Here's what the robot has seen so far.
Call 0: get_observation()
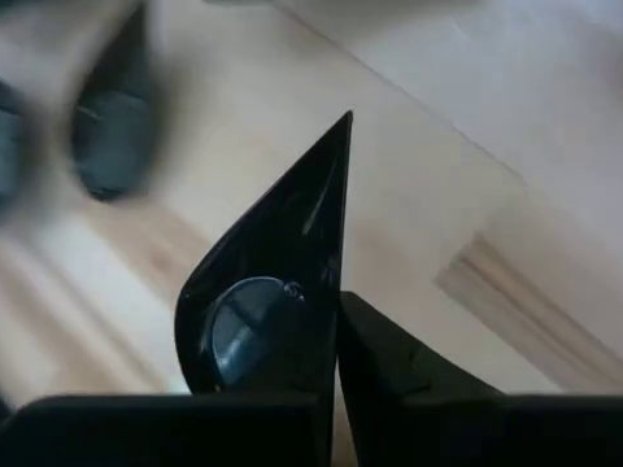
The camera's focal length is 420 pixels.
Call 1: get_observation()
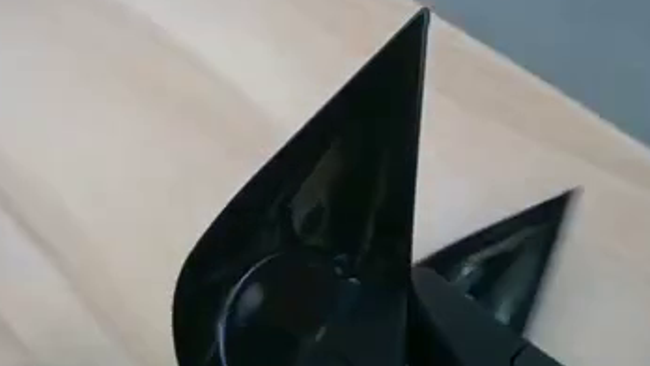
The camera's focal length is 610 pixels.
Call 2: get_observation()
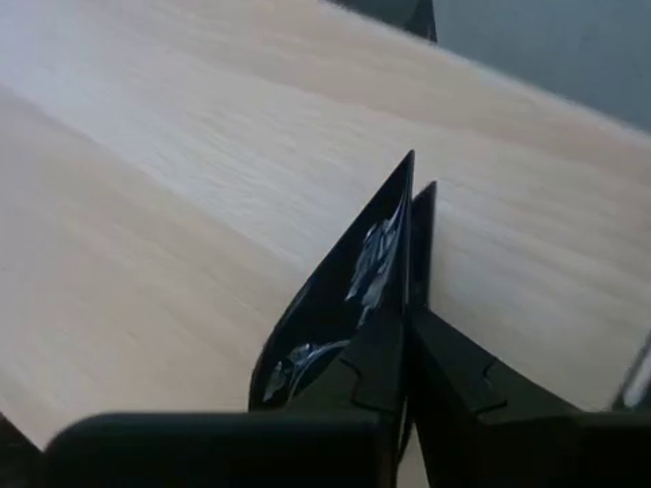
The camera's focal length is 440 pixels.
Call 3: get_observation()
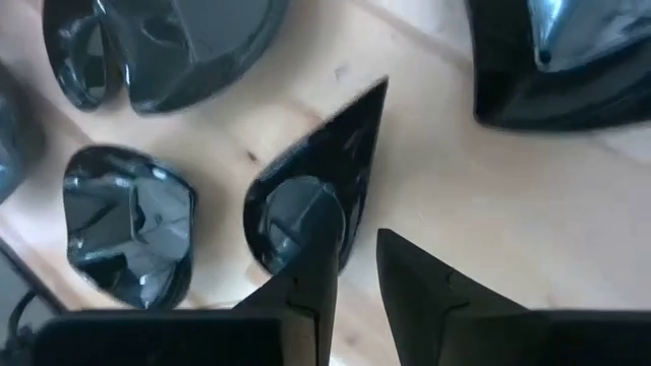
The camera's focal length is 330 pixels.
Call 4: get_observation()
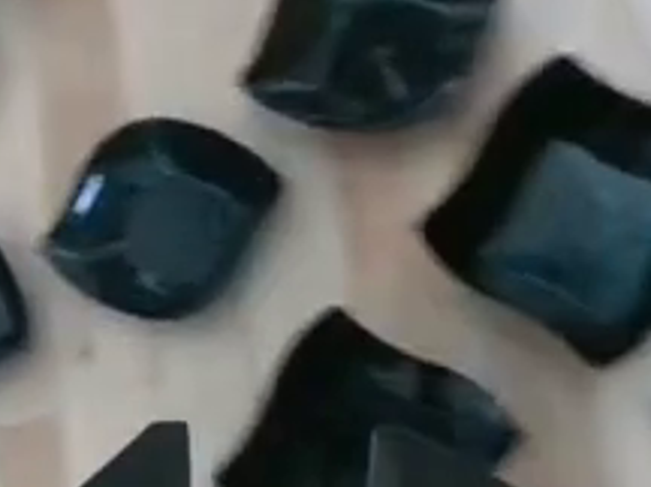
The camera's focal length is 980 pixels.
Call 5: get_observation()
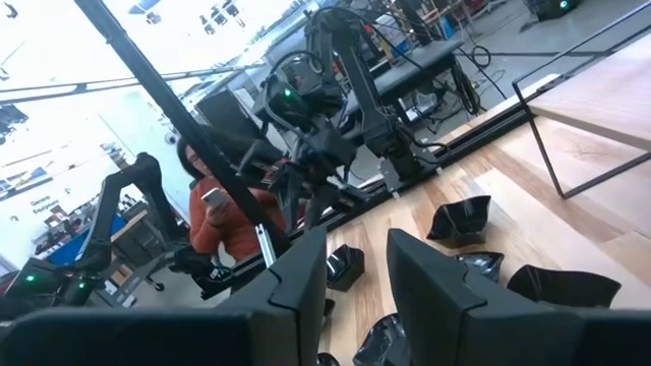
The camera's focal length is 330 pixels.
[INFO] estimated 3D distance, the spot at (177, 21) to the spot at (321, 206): 4852 mm.
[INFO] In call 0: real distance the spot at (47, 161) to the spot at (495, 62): 214 mm.
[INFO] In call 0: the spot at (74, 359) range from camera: 239 mm.
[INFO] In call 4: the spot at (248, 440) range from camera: 371 mm.
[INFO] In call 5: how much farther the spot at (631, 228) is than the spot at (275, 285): 286 mm.
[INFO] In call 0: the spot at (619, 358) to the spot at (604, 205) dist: 48 mm.
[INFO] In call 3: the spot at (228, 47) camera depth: 121 mm.
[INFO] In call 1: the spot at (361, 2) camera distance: 285 mm.
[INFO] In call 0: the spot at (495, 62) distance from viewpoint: 129 mm.
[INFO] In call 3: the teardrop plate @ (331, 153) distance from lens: 119 mm.
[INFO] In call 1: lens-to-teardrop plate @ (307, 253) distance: 120 mm.
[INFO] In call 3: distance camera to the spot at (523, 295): 115 mm.
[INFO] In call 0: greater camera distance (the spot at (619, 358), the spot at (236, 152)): The spot at (236, 152).
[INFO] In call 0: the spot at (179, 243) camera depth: 191 mm.
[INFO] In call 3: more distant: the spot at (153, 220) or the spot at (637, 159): The spot at (153, 220).
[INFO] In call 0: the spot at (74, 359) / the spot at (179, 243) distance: 115 mm.
